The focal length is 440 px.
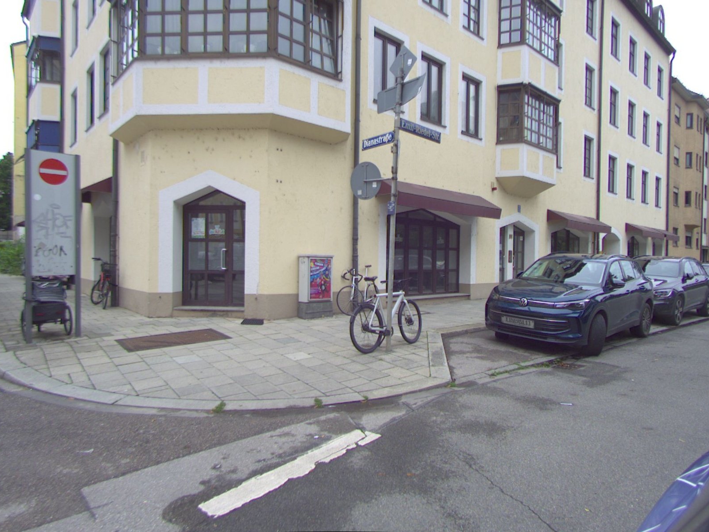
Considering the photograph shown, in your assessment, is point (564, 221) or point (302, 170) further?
point (564, 221)

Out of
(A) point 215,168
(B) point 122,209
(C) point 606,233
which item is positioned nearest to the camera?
(A) point 215,168

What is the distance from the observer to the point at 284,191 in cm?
926

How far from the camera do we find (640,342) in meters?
8.52

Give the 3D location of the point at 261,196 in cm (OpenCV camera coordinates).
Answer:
(-193, -138, 901)

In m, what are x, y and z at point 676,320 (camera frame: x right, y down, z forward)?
(7.73, 1.27, 10.91)

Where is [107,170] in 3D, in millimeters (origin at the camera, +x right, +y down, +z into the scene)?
(-6740, -2516, 11721)

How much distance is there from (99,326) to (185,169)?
342cm

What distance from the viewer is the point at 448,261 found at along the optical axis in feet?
45.9

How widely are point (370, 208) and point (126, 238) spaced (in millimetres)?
6009

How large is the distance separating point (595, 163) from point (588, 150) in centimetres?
70

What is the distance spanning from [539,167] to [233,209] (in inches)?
436

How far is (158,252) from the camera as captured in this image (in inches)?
359

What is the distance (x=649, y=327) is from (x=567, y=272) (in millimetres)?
1870

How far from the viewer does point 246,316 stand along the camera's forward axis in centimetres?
907

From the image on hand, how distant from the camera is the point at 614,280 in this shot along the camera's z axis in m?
8.03

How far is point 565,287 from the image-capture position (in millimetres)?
7522

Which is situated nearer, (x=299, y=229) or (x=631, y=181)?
(x=299, y=229)

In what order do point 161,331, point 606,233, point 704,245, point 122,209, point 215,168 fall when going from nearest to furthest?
1. point 161,331
2. point 215,168
3. point 122,209
4. point 606,233
5. point 704,245

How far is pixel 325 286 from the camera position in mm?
9578

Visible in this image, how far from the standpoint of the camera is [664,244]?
29549 mm

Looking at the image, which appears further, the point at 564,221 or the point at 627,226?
the point at 627,226

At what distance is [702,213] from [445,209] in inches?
1276
